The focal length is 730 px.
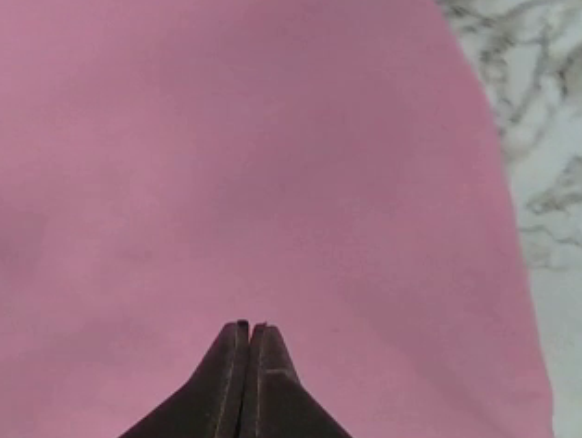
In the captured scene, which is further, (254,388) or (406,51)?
(406,51)

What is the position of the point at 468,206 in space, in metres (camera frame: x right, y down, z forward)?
(0.066, -0.004, 0.271)

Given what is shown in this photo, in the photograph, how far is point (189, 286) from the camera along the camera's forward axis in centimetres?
24.5

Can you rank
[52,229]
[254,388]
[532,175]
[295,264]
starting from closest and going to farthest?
[254,388], [52,229], [295,264], [532,175]

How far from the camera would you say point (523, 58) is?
0.269 meters

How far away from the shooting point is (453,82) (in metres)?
0.261

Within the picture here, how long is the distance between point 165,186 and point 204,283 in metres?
0.035

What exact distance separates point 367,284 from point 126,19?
4.80 inches

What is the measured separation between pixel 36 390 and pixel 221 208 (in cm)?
8.6

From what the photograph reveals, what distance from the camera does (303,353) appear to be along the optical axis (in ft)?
0.853

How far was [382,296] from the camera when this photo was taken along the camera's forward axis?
26.6cm

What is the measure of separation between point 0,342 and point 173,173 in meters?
0.078

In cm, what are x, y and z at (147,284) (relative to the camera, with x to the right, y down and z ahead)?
(-4.8, 2.2, 24.1)

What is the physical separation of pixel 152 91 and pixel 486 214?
131mm

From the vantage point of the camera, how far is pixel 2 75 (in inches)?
8.60

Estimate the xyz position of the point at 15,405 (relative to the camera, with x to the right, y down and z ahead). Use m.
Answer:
(-0.091, 0.061, 0.234)

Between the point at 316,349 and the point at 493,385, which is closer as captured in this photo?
the point at 316,349

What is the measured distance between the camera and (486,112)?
0.268 meters

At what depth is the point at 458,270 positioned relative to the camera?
274mm

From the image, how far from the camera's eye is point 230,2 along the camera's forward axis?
0.234 metres

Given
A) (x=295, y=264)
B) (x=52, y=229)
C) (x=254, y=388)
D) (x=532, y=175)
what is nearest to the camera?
(x=254, y=388)

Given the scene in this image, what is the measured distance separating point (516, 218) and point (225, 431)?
21.3cm

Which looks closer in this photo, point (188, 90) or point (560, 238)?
point (188, 90)
